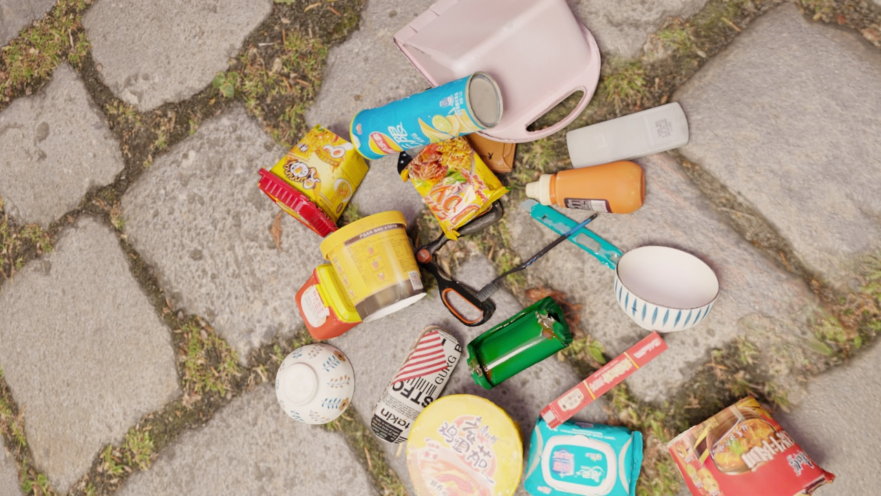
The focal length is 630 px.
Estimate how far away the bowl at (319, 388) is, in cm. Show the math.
Endpoints: (314, 343), (314, 424)
Physical size ≈ 11.2 cm
Size in the image = 424 − 343 = 81 px
Distance from the camera = focal length × physical size / size in the image = 630 × 11.2 / 81 = 87.1 cm
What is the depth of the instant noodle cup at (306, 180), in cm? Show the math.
Endpoints: (259, 171), (337, 228)
Physical size ≈ 13.9 cm
Size in the image = √((337 − 259)² + (228 − 171)²) = 97 px
Distance from the camera = focal length × physical size / size in the image = 630 × 13.9 / 97 = 90.3 cm
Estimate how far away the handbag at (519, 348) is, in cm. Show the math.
Endpoints: (469, 369), (564, 316)
Physical size ≈ 13.2 cm
Size in the image = √((564 − 469)² + (369 − 316)²) = 109 px
Distance from the camera = focal length × physical size / size in the image = 630 × 13.2 / 109 = 76.3 cm
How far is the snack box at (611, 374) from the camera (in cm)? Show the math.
Endpoints: (545, 421), (662, 338)
Physical size ≈ 16.6 cm
Size in the image = √((662 − 545)² + (421 − 338)²) = 143 px
Distance from the camera = focal length × physical size / size in the image = 630 × 16.6 / 143 = 73.1 cm
